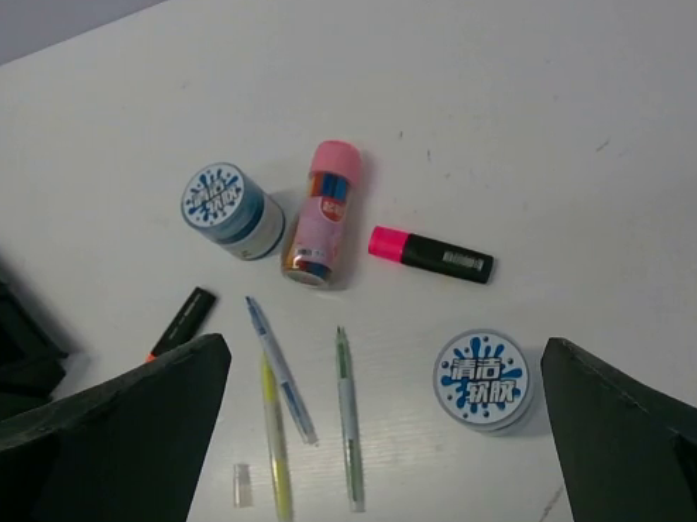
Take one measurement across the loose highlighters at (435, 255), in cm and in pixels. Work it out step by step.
Real span ≈ 10.5 cm
Endpoints: (370, 239), (491, 270)
Span in pixels = √((491 − 370)² + (270 − 239)²) = 125 px
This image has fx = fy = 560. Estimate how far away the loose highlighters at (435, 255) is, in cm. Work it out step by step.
Depth = focal length × real span ÷ span in pixels = 560 × 10.5 ÷ 125 = 47.0 cm
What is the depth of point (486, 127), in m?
0.49
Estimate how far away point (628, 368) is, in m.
0.39
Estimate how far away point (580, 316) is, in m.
0.41
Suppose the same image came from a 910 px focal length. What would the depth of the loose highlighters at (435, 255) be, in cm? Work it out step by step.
Depth = focal length × real span ÷ span in pixels = 910 × 10.5 ÷ 125 = 76.4 cm
